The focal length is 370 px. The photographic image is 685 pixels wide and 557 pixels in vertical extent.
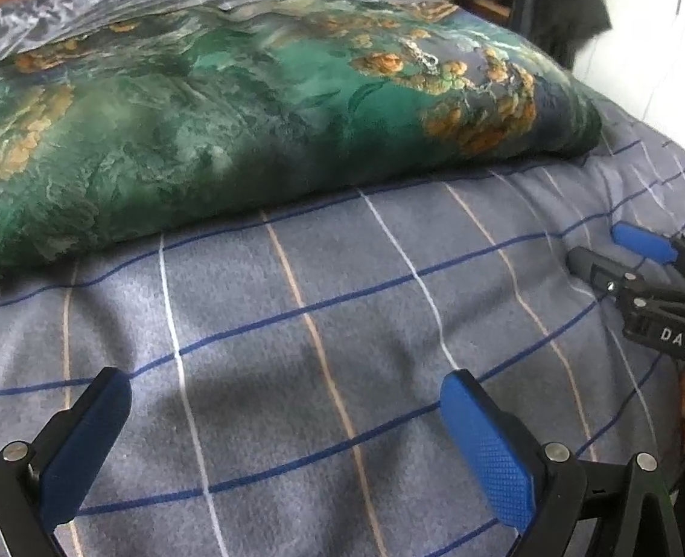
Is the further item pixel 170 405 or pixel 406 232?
pixel 406 232

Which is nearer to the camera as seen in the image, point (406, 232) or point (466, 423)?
point (466, 423)

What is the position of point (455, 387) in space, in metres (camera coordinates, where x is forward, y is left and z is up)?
(0.102, -0.034, -0.032)

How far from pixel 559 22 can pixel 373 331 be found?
2.022 m

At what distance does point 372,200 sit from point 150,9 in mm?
785

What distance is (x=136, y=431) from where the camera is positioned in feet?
0.353

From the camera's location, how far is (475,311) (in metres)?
0.156

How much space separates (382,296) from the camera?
0.506ft

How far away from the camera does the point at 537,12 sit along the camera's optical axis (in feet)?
4.118

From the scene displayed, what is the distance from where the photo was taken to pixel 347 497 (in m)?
0.106

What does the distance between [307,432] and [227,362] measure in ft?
0.126

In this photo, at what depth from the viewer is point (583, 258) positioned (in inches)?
6.94

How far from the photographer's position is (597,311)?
0.165m

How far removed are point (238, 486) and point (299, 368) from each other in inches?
1.87

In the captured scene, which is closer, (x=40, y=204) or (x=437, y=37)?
(x=40, y=204)

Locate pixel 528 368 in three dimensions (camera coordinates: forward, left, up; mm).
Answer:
(142, -81, -38)

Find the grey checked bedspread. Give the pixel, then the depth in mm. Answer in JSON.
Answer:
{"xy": [317, 325], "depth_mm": 142}

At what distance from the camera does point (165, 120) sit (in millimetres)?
137
